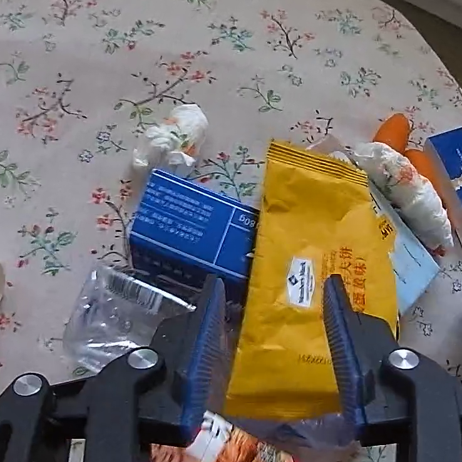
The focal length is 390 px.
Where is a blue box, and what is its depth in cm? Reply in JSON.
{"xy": [195, 225], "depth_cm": 18.0}
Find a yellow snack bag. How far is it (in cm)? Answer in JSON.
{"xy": [314, 258], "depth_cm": 17.8}
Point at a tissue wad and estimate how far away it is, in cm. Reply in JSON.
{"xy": [173, 137], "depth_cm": 23.0}
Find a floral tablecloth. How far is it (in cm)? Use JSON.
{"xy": [45, 57], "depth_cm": 24.9}
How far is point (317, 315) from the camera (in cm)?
16.3
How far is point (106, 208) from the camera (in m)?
0.224
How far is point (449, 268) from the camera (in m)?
0.276
